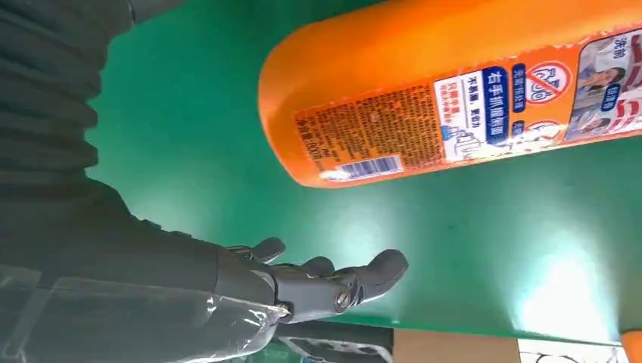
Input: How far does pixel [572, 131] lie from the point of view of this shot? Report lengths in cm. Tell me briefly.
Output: The depth of pixel [572, 131] is 13.5 cm.
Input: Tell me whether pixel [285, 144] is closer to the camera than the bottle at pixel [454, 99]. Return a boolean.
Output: False
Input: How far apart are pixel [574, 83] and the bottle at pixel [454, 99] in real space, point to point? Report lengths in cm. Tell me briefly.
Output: distance from pixel [574, 83] to the bottle at pixel [454, 99] is roughly 4.3 cm
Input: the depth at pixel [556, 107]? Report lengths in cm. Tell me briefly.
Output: The z-distance from the camera to pixel [556, 107] is 12.9 cm.
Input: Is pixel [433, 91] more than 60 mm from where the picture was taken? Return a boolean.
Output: True
